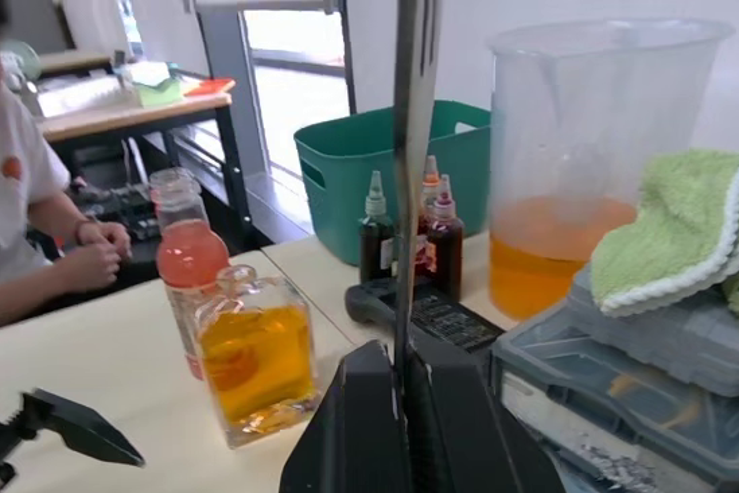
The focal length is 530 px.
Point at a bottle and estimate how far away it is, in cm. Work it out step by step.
Location: (376, 228)
Edge pixels: (376, 171), (376, 278)
Span in the image = 278 - 171 = 107 px
True span ~ 11.4 cm
Distance = focal length * true span / span in the image = 530 * 11.4 / 107 = 56.5 cm
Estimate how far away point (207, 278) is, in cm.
44.4
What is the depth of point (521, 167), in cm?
47.3
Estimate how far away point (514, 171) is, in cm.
48.2
